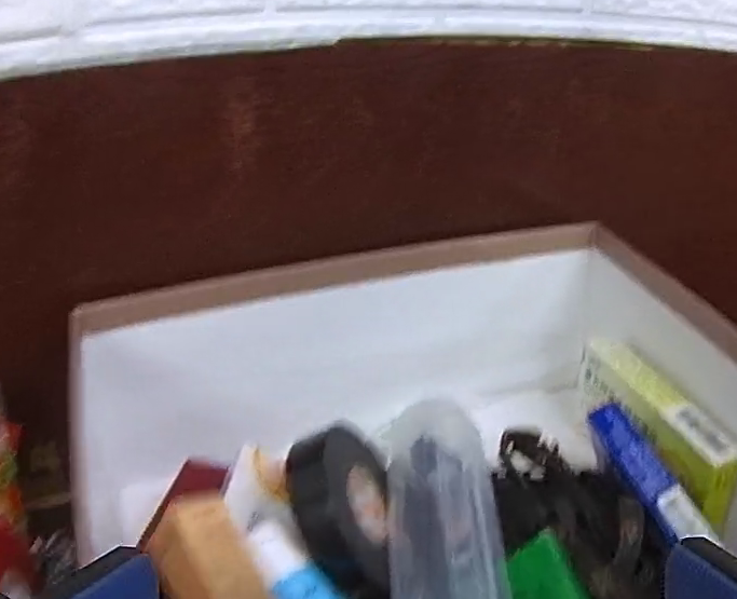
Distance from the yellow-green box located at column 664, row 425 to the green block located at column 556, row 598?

129 millimetres

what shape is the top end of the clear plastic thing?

rounded, like a dome

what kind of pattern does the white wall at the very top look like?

brick

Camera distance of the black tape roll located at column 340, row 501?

312 millimetres

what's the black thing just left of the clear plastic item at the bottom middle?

it's a roll of black tape.

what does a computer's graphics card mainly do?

it handles drawing images and video for the screen.

